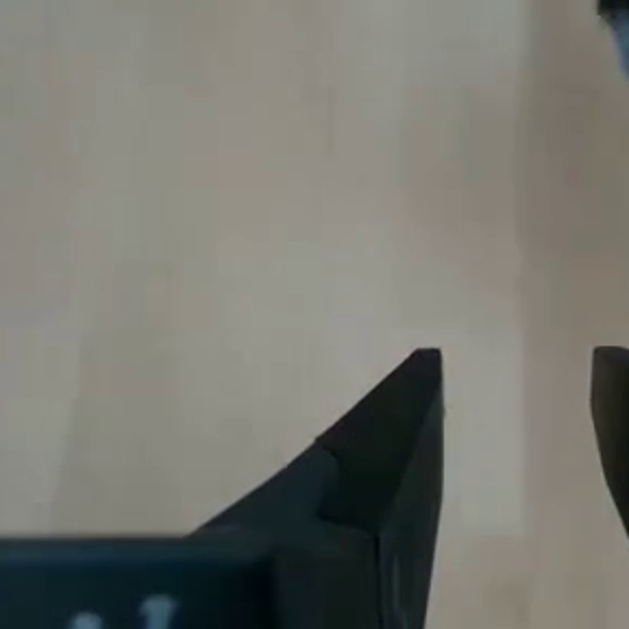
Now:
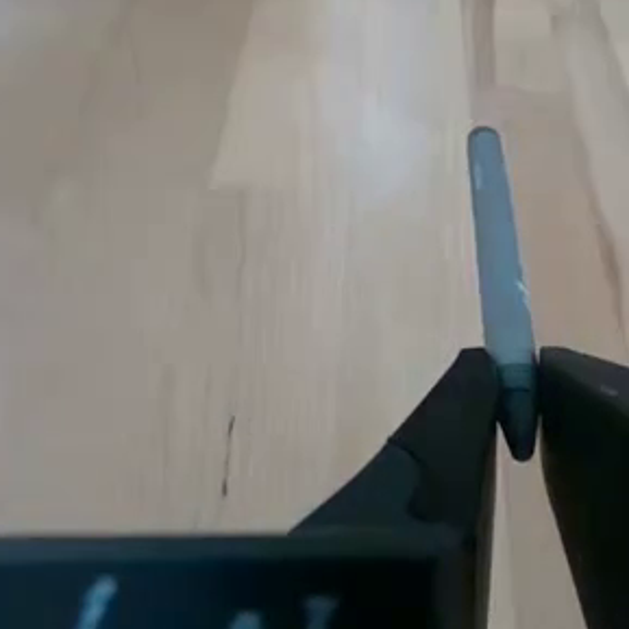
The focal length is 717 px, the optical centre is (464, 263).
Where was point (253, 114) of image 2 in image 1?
out of view
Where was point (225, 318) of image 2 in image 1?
[322, 12]
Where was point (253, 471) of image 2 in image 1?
[349, 125]
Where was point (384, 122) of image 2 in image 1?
out of view
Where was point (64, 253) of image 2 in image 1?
out of view
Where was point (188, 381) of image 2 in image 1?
[299, 59]
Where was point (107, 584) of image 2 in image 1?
on the gripper
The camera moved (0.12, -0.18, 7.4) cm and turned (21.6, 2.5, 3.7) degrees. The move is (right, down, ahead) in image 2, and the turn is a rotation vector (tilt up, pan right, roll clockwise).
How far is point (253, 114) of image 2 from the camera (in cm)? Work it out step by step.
Same point in image 1: out of view, so can't triangulate
Estimated depth ≈ 26.4 cm
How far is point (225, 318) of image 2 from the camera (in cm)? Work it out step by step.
Same point in image 1: (322, 12)
Lens distortion: small
Without the rotation = (322, 12) rotated by (-21.6, -2.5, -3.7) degrees = (291, 301)
Parallax in x = 291 − 225 = 66 px
Pixels from centre = 291 − 464 = -173 px
Depth = (focal length × move right − pixels from centre × move ahead) / parallax = (717 × 0.12 − (-173) × 7.4) / 66 = (86.04 − (-1280.2)) / 66 = 1366.24 / 66 = 20.7 cm
